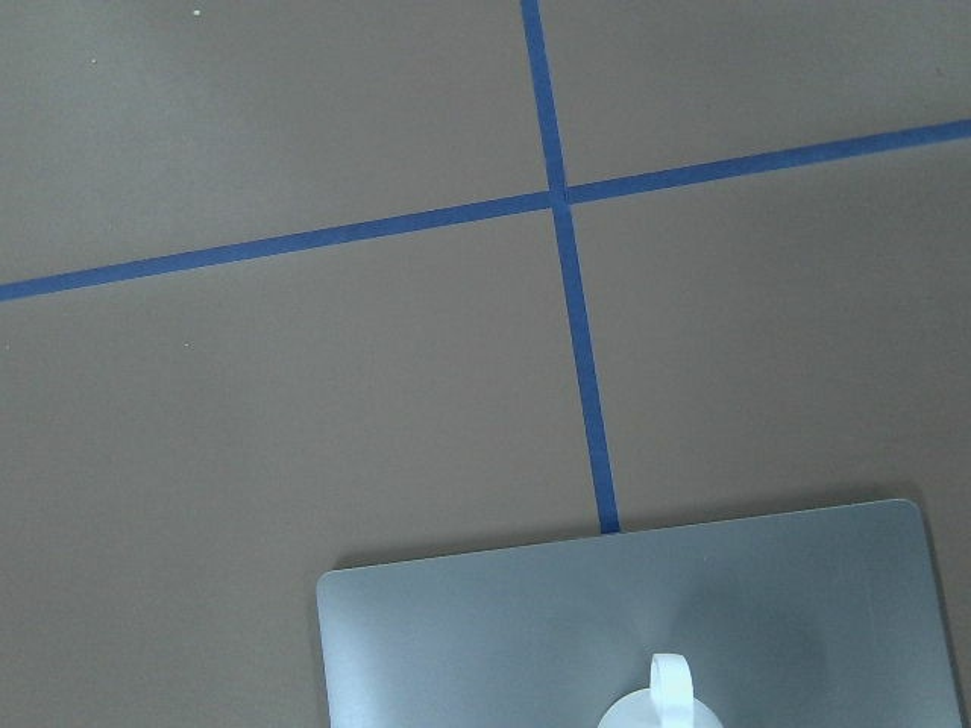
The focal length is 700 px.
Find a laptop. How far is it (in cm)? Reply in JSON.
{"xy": [800, 615], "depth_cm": 34.6}
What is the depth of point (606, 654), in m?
0.354
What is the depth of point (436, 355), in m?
0.388
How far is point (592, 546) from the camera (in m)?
0.361
